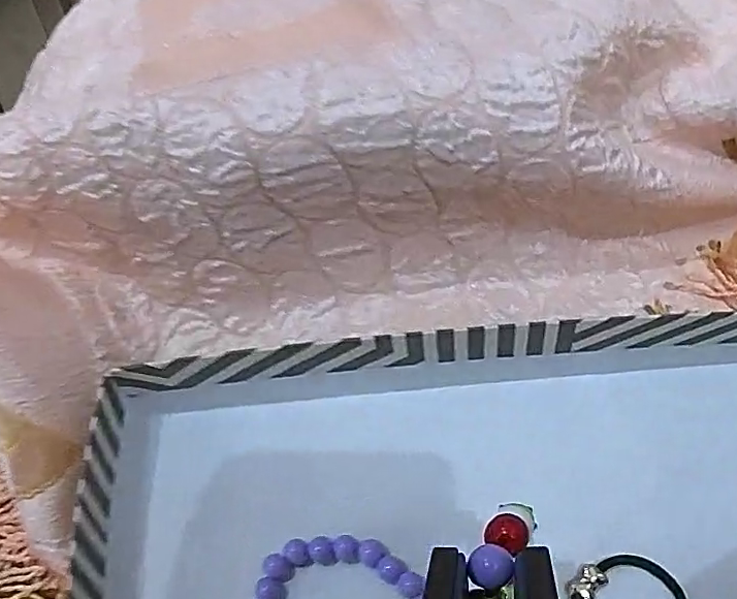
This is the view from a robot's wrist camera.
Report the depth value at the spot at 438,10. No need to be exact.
Around 9 in.
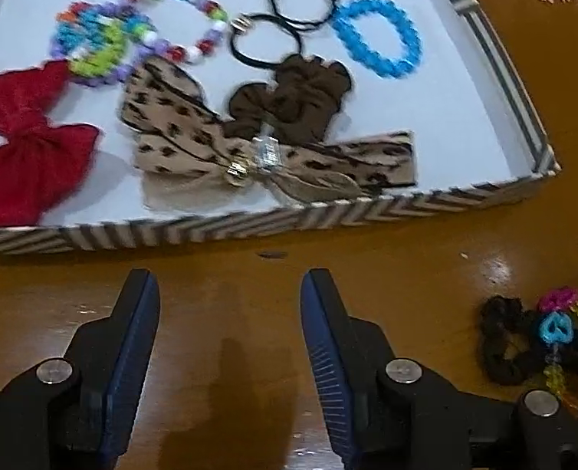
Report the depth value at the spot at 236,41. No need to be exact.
Around 11 in.
